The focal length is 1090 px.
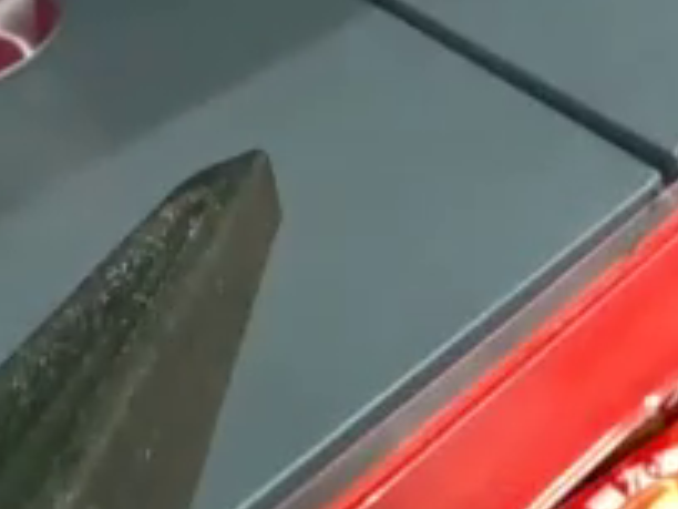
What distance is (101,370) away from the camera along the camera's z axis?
99 mm

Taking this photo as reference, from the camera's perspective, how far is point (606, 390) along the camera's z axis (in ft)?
0.886

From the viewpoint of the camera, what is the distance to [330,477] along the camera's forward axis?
239mm

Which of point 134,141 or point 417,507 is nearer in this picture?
point 417,507

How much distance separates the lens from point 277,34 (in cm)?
35.0

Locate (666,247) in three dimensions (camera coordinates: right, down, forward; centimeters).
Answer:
(8.4, -0.2, 27.5)

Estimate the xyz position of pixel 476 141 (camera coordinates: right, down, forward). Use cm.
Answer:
(3.8, -3.1, 30.3)

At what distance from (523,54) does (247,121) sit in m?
0.081

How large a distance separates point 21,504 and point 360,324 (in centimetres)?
18.2

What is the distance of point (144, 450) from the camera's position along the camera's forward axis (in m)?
0.100

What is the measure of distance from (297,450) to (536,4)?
166 mm

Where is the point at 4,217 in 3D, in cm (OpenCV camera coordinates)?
(-8.4, -1.0, 31.6)

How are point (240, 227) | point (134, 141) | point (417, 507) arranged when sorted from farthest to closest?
point (134, 141), point (417, 507), point (240, 227)

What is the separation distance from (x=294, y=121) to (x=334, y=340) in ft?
0.267

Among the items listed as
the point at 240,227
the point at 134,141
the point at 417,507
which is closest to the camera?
the point at 240,227

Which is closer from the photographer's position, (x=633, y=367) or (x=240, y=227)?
(x=240, y=227)

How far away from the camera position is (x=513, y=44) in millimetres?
327

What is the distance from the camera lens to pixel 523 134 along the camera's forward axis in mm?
301

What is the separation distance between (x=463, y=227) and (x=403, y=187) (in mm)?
22

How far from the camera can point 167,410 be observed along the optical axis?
0.343 feet

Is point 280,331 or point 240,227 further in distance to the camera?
point 280,331

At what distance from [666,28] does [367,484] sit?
168 millimetres

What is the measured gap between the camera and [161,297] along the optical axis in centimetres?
10.7
